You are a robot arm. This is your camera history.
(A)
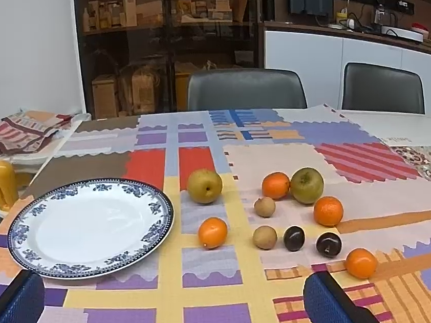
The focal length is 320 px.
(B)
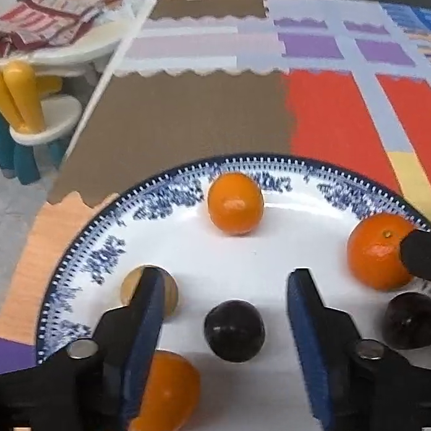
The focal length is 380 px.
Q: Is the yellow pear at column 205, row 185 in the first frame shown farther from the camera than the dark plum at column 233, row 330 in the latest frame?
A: yes
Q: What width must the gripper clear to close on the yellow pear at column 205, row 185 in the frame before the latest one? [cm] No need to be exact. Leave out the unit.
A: 5
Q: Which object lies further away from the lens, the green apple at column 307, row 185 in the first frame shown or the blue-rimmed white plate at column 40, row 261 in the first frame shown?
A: green apple
